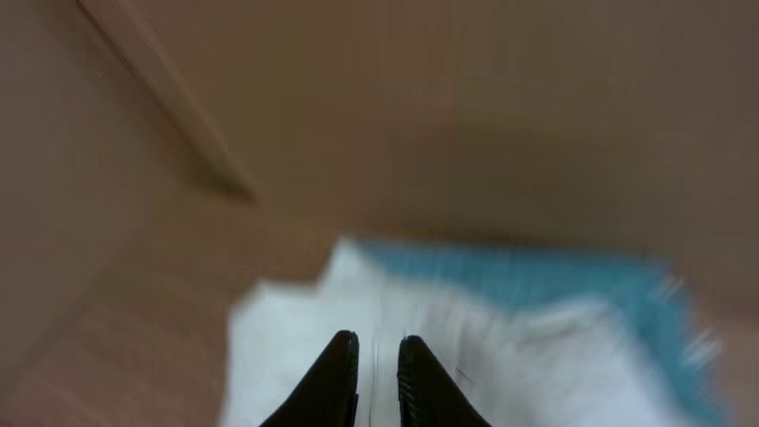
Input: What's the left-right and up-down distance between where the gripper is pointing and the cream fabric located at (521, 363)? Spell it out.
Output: right by nine centimetres and down by eleven centimetres
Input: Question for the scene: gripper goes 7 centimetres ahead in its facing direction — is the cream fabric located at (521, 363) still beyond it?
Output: yes
